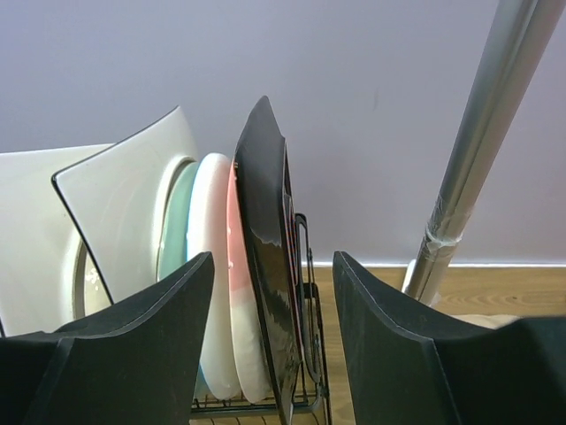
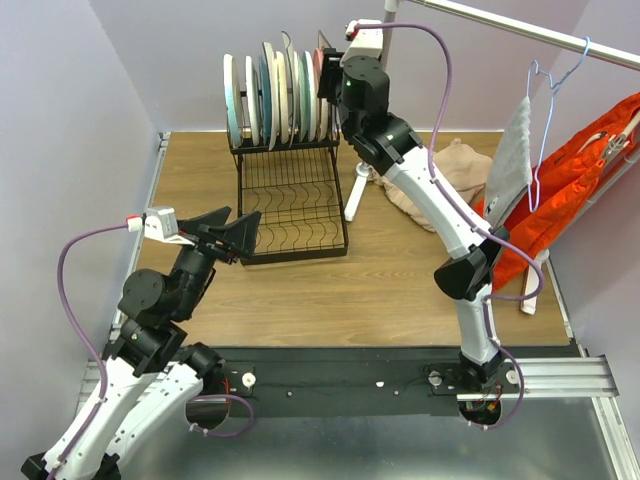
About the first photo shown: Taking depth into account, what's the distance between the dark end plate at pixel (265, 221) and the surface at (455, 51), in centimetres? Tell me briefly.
Straight line: 29.1 cm.
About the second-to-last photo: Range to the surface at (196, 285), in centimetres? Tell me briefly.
Maybe 12.0 cm.
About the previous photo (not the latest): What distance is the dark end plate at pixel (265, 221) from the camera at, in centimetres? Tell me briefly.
Estimated at 18.5 cm.
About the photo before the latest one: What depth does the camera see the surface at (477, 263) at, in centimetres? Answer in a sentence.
It's roughly 59.8 cm from the lens.
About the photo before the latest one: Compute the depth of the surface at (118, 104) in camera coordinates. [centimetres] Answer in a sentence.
Its depth is about 42.2 cm.
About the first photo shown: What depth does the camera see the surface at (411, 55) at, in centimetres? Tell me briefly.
Close to 34.8 cm.
